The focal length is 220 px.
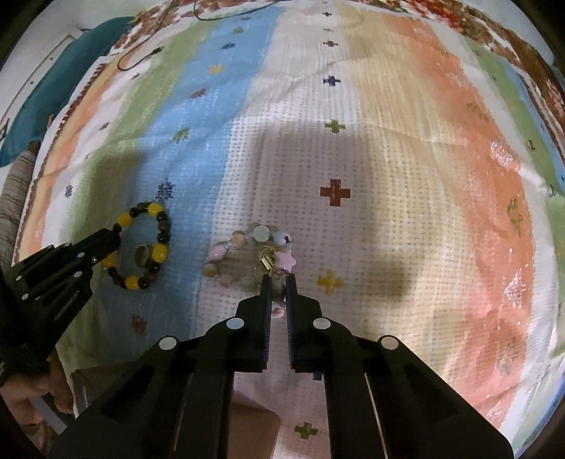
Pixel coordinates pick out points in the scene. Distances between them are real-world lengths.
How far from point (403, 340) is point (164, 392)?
0.428 feet

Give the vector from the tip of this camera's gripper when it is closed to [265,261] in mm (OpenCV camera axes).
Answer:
(-11, -17, 4)

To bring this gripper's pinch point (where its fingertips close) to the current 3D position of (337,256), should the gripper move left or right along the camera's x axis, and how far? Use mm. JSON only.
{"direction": "right", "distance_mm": 32}

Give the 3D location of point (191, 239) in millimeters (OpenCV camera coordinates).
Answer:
(-65, 7, 147)

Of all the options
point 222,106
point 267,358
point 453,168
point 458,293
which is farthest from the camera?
point 222,106

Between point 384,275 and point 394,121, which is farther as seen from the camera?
point 394,121

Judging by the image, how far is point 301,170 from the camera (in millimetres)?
145

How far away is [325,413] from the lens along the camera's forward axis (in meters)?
0.102

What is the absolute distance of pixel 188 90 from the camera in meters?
0.196

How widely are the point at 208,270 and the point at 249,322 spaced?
2.74 inches

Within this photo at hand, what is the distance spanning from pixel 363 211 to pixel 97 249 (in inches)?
7.60

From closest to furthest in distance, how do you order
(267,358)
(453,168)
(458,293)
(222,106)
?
(267,358) < (458,293) < (453,168) < (222,106)

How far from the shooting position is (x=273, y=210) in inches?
5.57

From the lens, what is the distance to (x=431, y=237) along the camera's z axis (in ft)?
0.397

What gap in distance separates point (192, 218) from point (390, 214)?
13.8cm

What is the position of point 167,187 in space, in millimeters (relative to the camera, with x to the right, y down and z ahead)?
(-97, -36, 163)

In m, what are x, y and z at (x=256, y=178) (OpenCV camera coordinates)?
(-0.018, -0.037, 0.149)

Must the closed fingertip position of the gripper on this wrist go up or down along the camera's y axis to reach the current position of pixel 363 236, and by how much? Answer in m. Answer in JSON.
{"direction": "up", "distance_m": 0.033}

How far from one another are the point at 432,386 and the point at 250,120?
0.200 m

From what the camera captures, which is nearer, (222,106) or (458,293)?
(458,293)

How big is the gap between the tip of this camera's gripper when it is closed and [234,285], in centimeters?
3.2

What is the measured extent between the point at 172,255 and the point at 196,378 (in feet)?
0.382

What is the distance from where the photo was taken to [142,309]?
0.456ft

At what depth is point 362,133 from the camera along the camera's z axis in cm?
14.6

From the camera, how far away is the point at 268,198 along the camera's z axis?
0.144 meters

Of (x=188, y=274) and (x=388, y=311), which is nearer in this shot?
(x=388, y=311)

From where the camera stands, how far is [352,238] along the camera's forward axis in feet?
0.425
